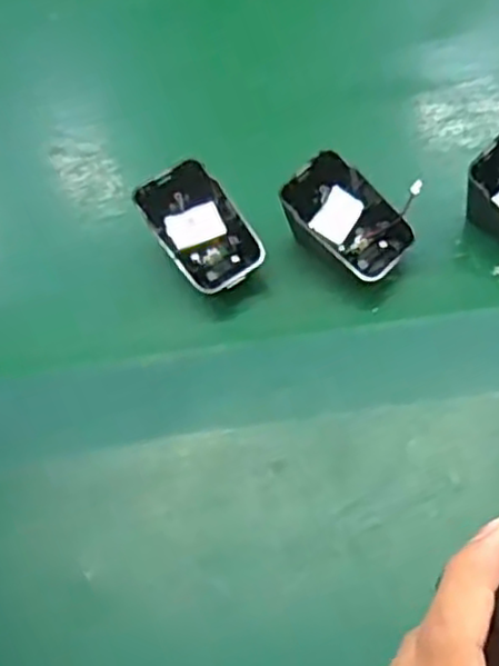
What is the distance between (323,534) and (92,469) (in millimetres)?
117

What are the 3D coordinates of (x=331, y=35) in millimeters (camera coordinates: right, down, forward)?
(72, -237, 678)

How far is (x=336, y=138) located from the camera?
697 mm

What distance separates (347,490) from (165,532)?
0.089 metres

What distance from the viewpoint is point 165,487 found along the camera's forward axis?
368 millimetres

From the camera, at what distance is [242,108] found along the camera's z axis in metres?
0.700

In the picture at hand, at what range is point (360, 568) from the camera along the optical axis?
0.344m

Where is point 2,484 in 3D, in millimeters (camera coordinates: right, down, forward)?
(-119, 77, 385)

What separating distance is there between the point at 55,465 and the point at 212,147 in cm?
39.4

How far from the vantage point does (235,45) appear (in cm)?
68.9

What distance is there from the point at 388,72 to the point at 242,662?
513 mm

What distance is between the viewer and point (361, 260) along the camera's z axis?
1.380 ft

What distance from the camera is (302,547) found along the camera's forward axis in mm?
350

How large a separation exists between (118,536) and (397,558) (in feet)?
0.435

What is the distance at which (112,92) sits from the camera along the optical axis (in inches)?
26.85

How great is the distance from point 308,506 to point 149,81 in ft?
1.460

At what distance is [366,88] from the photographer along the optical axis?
683 mm

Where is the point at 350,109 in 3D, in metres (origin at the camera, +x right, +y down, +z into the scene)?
(0.090, -0.184, 0.690)
